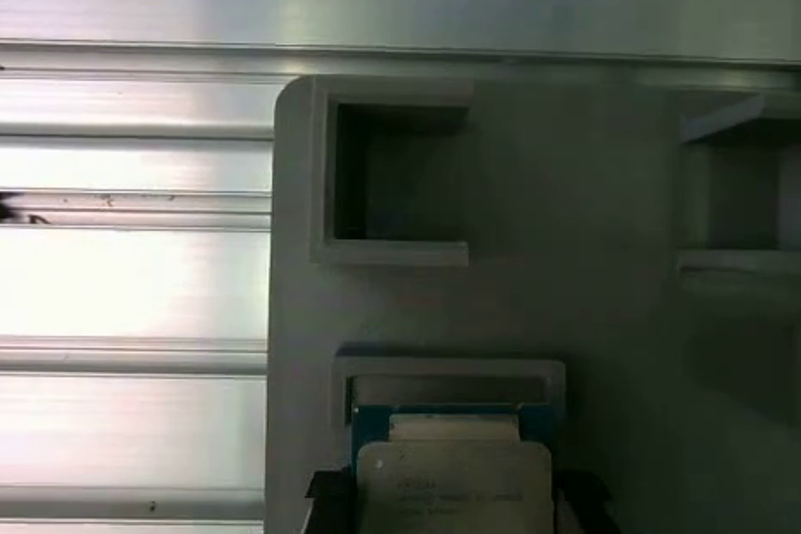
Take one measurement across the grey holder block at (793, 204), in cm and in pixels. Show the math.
Physical span ~ 3.7 cm
Edge pixels: (793, 272), (795, 97)
Apparent span = sqrt((795 - 793)**2 + (272 - 97)**2) = 175 px
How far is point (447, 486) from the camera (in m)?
0.142
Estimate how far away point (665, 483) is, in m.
0.181
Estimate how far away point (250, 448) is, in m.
0.184
